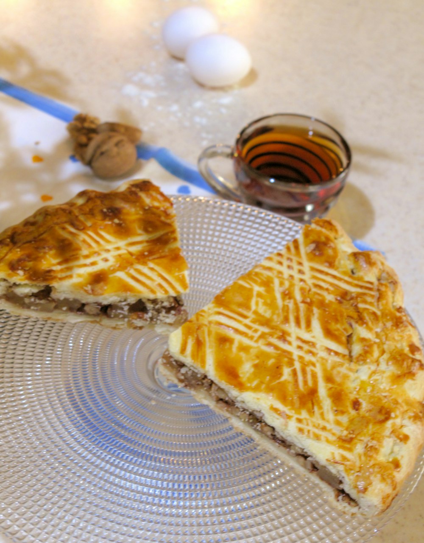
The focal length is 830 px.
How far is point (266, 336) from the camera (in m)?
0.444
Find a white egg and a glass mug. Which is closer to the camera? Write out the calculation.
White egg: at (218, 60), depth ≈ 61.0 cm
Glass mug: at (283, 165), depth ≈ 54.5 cm
Compare the depths: 54.5 < 61.0
Closer: glass mug
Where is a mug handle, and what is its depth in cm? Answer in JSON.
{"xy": [215, 177], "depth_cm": 55.8}
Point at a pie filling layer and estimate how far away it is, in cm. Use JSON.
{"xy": [252, 422], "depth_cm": 44.5}
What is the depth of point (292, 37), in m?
0.720
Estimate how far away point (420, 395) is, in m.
0.431
